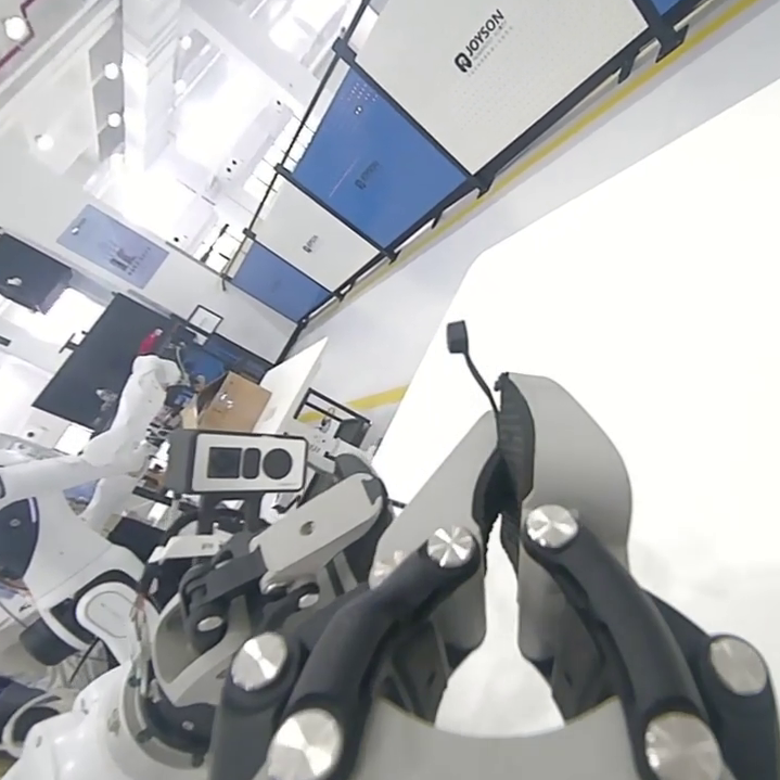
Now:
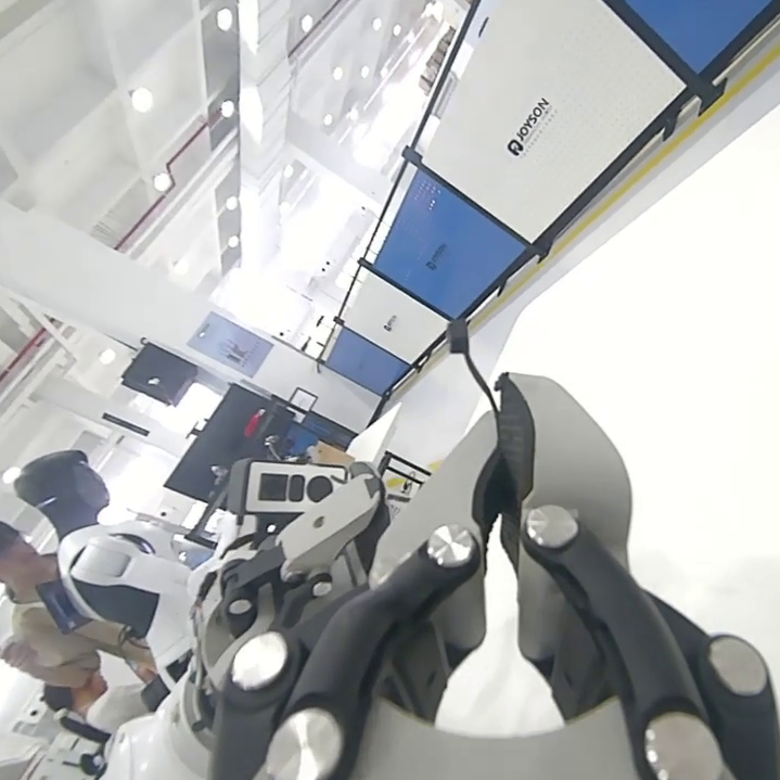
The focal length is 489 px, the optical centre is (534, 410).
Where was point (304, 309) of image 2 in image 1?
[204, 214]
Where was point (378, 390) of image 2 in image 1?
[293, 316]
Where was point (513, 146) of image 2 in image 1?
[461, 61]
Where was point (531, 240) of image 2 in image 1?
[472, 171]
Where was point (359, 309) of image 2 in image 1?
[274, 223]
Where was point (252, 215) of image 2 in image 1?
[138, 90]
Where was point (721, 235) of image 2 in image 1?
[712, 213]
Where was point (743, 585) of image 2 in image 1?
[728, 586]
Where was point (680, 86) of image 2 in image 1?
[642, 25]
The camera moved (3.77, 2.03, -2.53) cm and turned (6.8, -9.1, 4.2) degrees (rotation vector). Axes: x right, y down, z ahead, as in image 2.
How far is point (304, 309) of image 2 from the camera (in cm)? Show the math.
Same point in image 1: (204, 214)
Lens distortion: small
With the camera's turn undone = (204, 214) rotated by (-6.8, 9.1, -4.2) degrees = (306, 311)
Parallax in x = 306 - 304 = 2 px, too small to triangulate
Depth ≈ 536.5 cm
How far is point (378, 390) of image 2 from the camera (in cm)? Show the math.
Same point in image 1: (293, 316)
Lens distortion: small
With the camera's turn undone = (293, 316) rotated by (-6.8, 9.1, -4.2) degrees = (382, 393)
Parallax in x = 382 - 378 = 4 px, too small to triangulate
Depth ≈ 483.3 cm
